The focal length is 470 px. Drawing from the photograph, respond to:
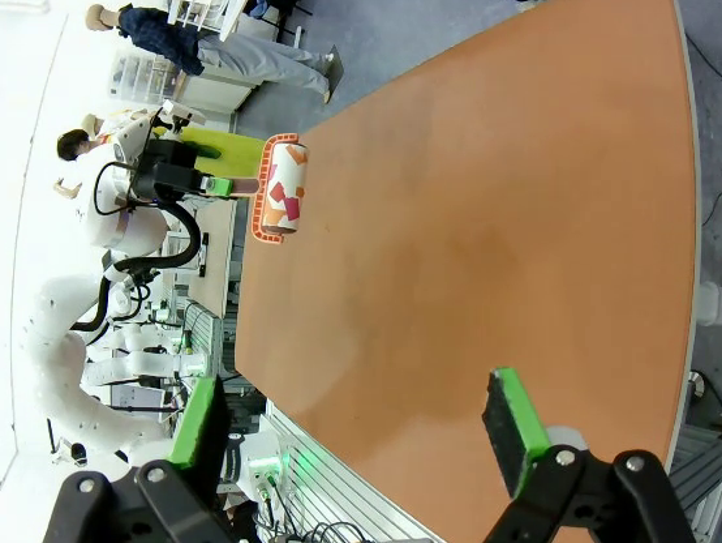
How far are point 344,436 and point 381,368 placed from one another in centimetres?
15.1

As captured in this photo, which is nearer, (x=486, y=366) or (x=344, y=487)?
(x=486, y=366)

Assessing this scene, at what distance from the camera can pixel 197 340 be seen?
287.4 cm

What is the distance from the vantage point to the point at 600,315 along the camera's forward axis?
14.05 inches

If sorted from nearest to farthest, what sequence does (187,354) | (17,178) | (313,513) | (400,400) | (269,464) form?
(400,400) → (313,513) → (269,464) → (187,354) → (17,178)

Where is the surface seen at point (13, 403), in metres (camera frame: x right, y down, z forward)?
(-3.070, 1.166, 3.250)

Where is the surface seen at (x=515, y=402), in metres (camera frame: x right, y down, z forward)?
(0.046, 0.039, 0.132)

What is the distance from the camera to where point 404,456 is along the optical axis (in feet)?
1.87

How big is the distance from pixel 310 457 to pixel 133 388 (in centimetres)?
221.1

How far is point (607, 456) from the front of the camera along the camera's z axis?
32.8 cm

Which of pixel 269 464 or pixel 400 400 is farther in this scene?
pixel 269 464

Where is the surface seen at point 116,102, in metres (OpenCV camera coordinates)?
(-2.220, -1.534, 3.702)

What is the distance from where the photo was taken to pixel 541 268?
1.381 ft

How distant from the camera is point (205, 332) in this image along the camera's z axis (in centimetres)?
273.2

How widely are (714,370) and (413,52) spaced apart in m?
2.00

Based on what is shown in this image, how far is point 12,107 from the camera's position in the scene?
3.17 m

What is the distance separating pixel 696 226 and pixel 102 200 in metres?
0.76

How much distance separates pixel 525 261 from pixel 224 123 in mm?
4931

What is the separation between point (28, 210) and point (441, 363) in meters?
4.11

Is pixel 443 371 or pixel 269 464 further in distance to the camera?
pixel 269 464

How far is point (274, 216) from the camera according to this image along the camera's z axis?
0.55 metres

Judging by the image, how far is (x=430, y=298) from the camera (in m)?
0.56

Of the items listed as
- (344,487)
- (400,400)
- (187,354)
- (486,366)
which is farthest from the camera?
(187,354)
